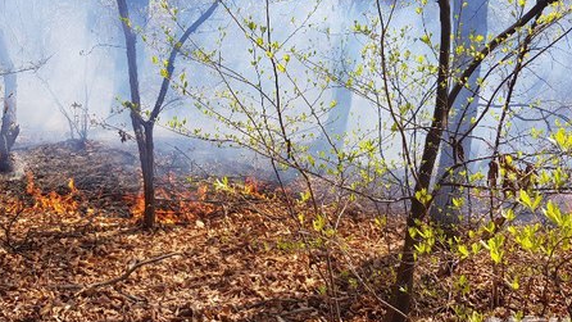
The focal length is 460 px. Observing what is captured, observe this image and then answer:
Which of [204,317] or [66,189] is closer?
[204,317]

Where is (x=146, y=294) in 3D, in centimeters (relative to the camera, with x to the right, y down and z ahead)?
(-171, 163, 569)

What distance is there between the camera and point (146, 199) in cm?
765

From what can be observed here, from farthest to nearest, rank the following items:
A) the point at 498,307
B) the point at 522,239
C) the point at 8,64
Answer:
the point at 8,64
the point at 498,307
the point at 522,239

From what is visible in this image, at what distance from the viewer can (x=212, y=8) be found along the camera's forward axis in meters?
7.26

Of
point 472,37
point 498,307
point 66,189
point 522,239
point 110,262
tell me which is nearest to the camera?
point 522,239

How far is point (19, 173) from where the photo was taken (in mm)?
10343

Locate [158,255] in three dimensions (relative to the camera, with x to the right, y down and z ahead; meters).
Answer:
(-1.85, 1.37, 6.66)

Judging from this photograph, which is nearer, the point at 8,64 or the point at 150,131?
the point at 150,131

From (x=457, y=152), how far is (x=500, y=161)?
1.29 ft

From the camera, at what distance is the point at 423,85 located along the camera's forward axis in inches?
147

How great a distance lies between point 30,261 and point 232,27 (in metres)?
20.2

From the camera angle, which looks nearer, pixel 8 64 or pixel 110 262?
pixel 110 262

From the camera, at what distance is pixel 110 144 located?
14.0 metres

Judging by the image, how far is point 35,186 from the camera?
9.51m

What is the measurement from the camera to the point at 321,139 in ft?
48.3

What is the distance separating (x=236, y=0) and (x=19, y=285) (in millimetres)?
17449

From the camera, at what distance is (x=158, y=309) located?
5.38 m

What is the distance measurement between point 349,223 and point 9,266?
532 centimetres

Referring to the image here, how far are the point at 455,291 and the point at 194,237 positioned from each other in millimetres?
3990

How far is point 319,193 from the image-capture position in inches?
393

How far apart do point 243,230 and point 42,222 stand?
3.32m

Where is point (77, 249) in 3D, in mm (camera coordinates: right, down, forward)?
(-3024, 1279, 6626)
